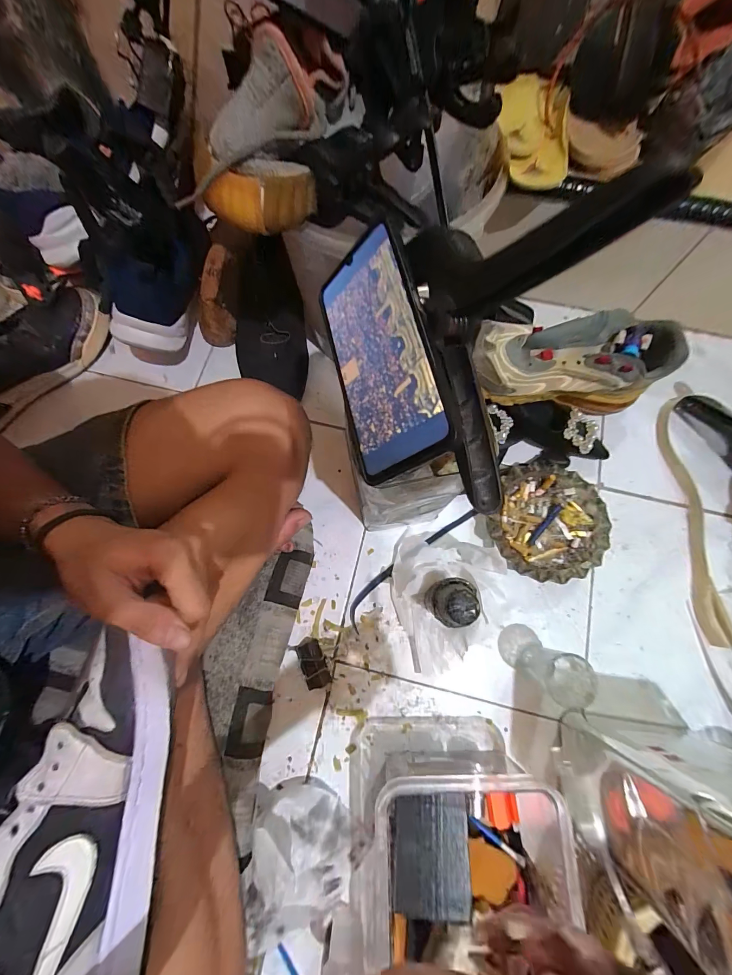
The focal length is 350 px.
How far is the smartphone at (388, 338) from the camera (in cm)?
23.9
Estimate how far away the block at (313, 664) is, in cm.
42.6
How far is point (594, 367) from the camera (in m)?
0.41
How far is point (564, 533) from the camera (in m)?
0.44
